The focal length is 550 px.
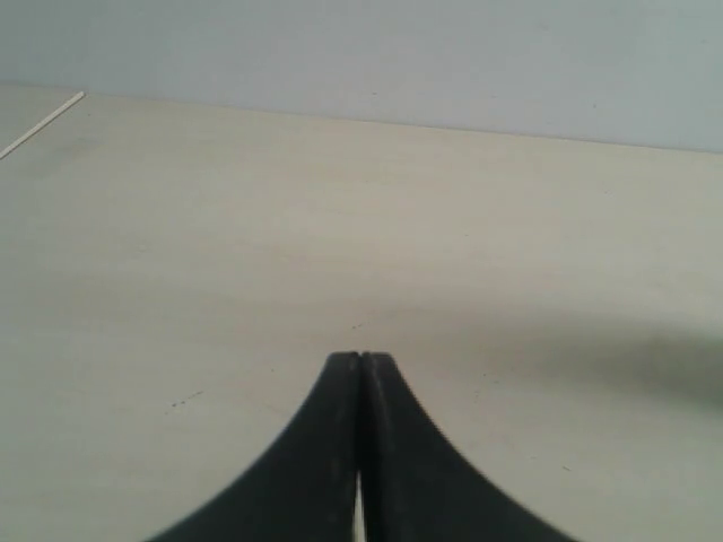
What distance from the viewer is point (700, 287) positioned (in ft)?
1.45

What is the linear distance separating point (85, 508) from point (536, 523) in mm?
272

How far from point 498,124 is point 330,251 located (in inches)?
12.28

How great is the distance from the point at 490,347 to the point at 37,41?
23.53 inches

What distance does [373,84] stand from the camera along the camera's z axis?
0.63 metres

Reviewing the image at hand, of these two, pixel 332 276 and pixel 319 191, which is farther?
pixel 319 191

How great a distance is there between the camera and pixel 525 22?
58.1cm

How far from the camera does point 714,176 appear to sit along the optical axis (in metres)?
0.60

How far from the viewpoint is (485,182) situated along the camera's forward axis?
0.56 m

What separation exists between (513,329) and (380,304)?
0.09 meters

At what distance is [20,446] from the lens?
0.29 m

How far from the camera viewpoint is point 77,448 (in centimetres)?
29.3

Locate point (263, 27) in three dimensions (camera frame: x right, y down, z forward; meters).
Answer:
(-0.103, -0.235, 0.602)

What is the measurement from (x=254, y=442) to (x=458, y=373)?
131 mm

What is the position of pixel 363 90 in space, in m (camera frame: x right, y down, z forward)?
(0.005, -0.177, 0.636)

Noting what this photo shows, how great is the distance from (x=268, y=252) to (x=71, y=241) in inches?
5.91

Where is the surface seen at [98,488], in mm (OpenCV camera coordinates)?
(-128, 119, 276)

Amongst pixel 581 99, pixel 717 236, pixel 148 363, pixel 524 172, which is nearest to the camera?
pixel 148 363

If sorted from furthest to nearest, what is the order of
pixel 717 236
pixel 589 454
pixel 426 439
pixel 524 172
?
pixel 524 172, pixel 717 236, pixel 589 454, pixel 426 439

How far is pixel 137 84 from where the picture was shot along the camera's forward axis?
0.65 metres

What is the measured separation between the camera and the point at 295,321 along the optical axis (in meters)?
0.38
